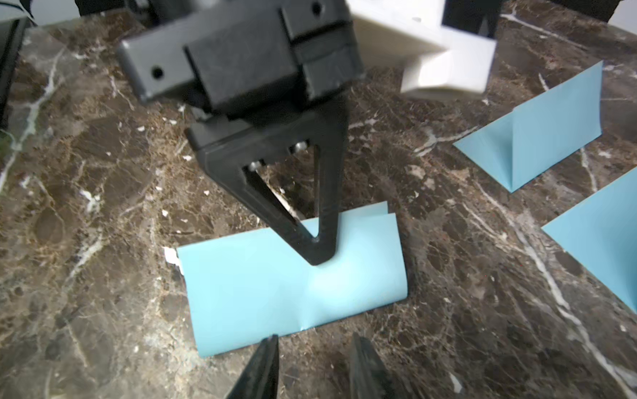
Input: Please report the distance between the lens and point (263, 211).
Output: 112 mm
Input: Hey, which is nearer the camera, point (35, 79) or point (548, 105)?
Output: point (548, 105)
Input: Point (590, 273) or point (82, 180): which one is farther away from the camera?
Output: point (82, 180)
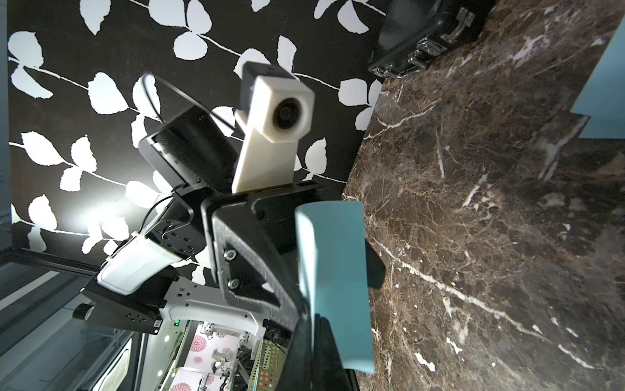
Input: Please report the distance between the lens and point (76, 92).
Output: 581 mm
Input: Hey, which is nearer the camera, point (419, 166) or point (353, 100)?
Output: point (419, 166)
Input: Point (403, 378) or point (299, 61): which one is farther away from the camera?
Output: point (299, 61)
